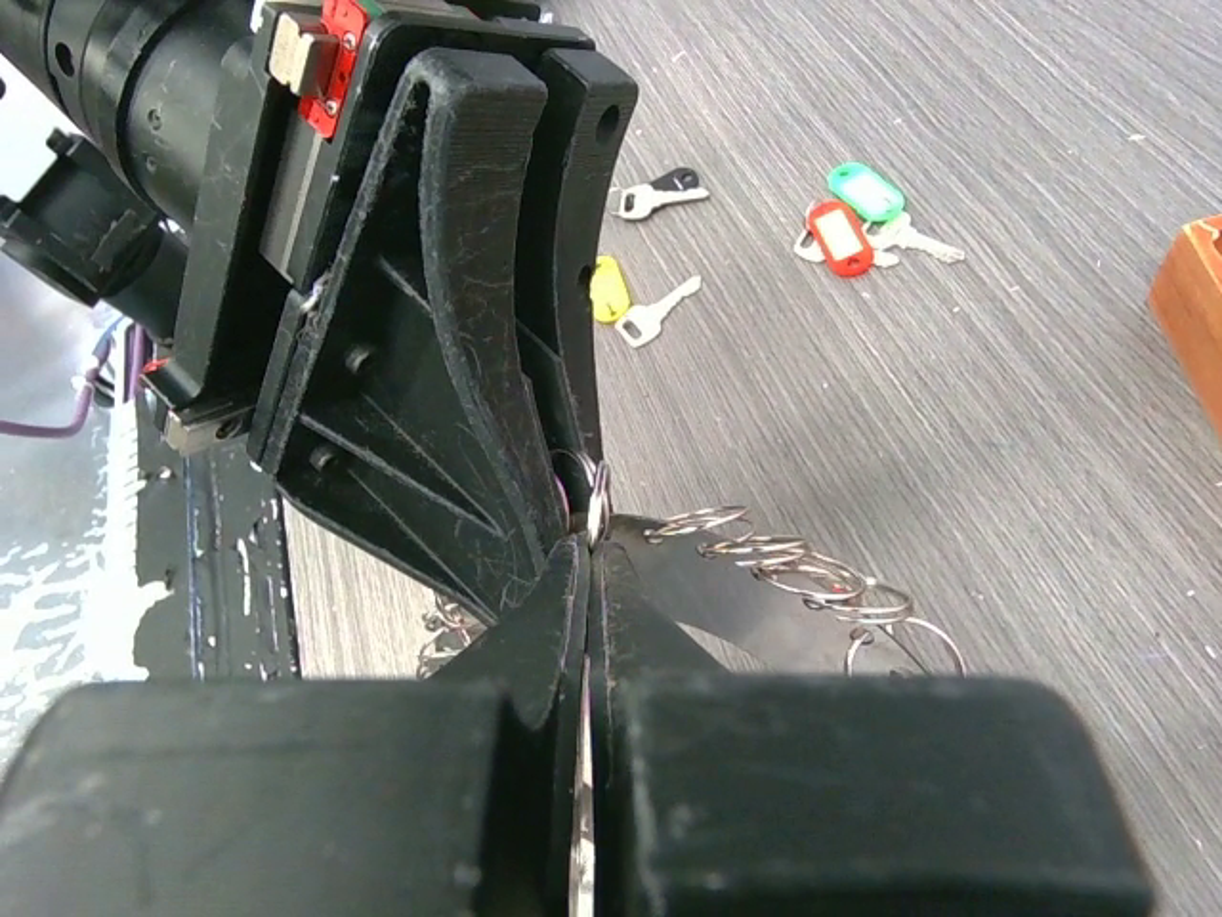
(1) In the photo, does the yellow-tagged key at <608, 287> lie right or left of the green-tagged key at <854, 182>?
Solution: left
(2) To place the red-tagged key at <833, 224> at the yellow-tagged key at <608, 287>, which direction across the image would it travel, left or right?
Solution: left
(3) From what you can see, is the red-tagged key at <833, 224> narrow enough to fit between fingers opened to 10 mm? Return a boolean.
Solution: false
